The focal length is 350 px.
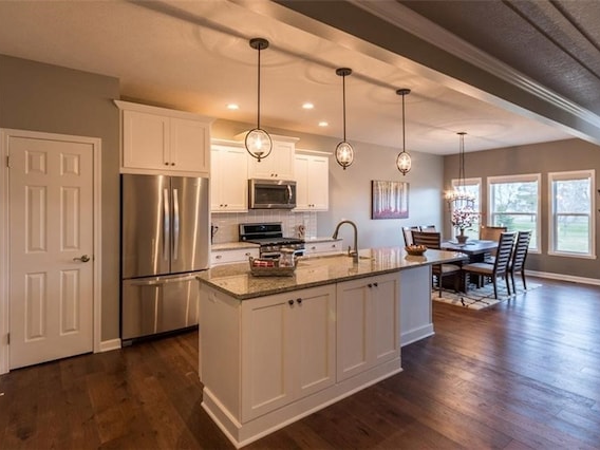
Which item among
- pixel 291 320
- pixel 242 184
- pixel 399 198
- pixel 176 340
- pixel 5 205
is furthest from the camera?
pixel 399 198

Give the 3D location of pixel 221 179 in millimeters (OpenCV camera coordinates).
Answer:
(-1081, -631, 4763)

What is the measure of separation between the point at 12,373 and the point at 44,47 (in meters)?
2.76

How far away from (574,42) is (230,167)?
3780 mm

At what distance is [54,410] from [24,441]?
1.07ft

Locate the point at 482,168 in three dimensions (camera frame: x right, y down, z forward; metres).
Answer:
(4.02, -1.25, 7.79)

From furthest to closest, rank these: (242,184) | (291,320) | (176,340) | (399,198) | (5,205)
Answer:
(399,198)
(242,184)
(176,340)
(5,205)
(291,320)

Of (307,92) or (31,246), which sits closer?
(31,246)

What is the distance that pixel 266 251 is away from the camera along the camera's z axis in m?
2.84

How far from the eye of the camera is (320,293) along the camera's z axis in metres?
2.38

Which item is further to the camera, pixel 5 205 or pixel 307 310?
pixel 5 205

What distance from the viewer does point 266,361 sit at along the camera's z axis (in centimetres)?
215

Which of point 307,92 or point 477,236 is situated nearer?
point 307,92

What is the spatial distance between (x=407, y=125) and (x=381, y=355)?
380 cm

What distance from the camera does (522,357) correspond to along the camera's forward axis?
3.30m

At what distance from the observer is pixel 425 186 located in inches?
318

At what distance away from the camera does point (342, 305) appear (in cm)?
253

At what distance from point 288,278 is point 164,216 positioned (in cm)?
194

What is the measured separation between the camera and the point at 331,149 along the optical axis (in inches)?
250

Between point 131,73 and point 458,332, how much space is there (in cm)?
441

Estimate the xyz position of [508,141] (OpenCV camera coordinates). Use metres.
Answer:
(4.00, -1.61, 6.78)

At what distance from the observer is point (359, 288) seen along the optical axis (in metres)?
2.65

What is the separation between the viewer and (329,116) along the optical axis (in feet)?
16.3
